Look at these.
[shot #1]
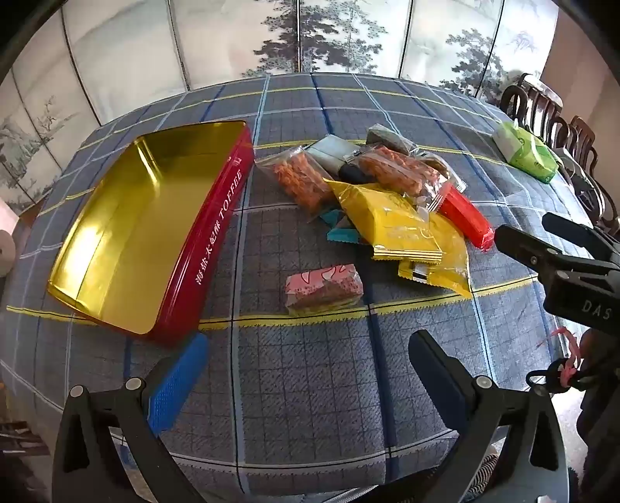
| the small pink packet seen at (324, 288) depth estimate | 150 mm |
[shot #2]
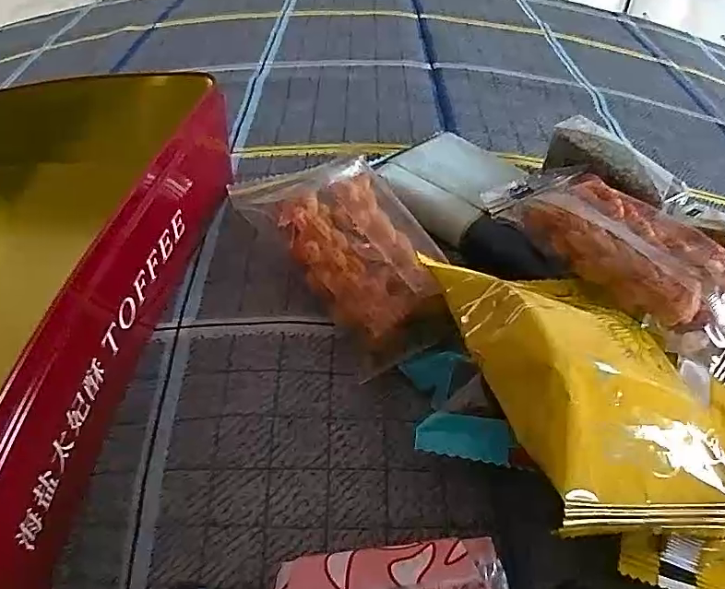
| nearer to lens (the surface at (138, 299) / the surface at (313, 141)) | the surface at (138, 299) |
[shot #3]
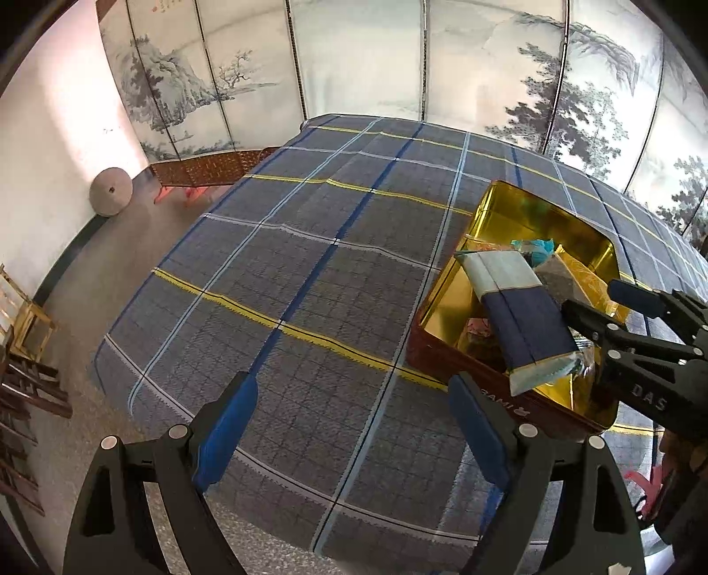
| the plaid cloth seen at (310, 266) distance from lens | 266 mm |
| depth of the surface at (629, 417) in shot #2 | 117 mm |
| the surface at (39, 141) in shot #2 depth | 248 mm |
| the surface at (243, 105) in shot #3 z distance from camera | 982 mm |
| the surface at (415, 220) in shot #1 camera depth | 172 mm |
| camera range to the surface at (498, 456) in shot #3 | 63 mm |
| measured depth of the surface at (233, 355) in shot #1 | 157 mm |
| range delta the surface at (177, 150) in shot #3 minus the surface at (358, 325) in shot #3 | 1066 mm |
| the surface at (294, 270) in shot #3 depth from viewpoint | 264 mm |
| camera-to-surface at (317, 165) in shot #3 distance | 394 mm |
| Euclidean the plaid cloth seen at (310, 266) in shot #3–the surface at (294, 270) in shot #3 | 17 mm |
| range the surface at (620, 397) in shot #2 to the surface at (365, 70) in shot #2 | 273 mm |
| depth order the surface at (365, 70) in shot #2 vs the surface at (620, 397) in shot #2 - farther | the surface at (365, 70) in shot #2 |
